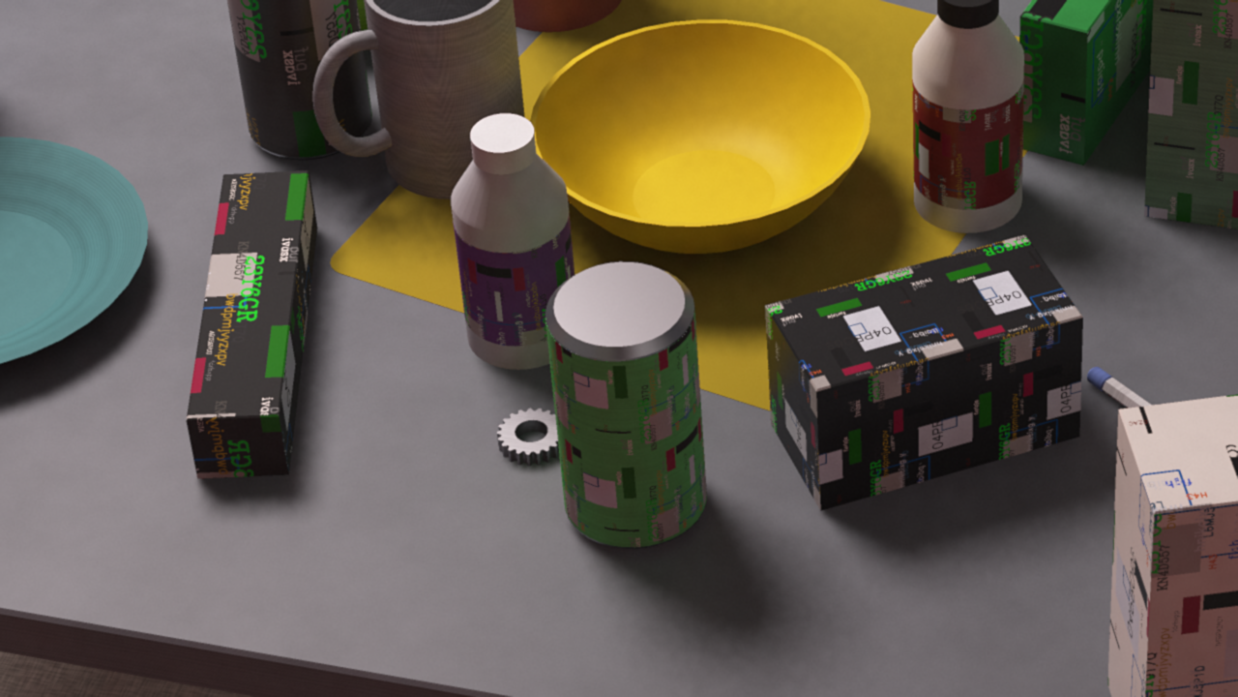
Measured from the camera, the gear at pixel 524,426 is 1.7 meters away.
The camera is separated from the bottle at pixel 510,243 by 1.6 meters.
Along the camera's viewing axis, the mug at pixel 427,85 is 1.8 meters out.
